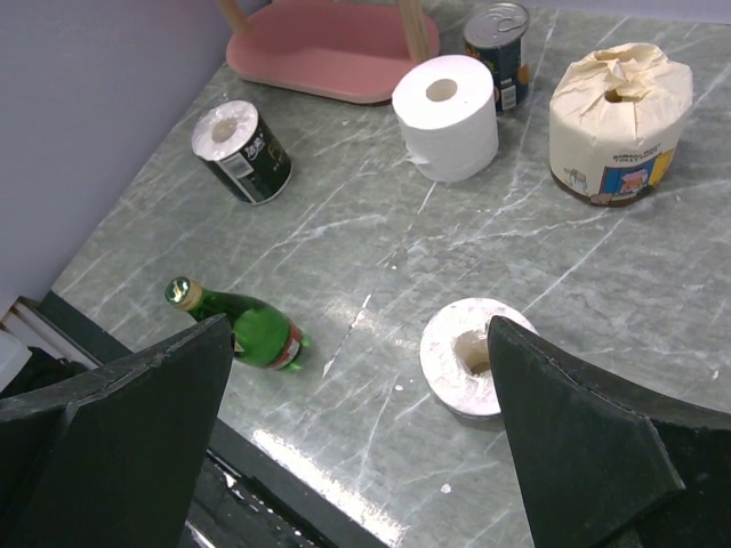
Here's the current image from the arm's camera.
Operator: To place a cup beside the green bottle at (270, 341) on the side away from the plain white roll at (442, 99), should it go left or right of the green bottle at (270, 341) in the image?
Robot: left
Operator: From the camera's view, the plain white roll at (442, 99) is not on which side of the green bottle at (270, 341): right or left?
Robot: left
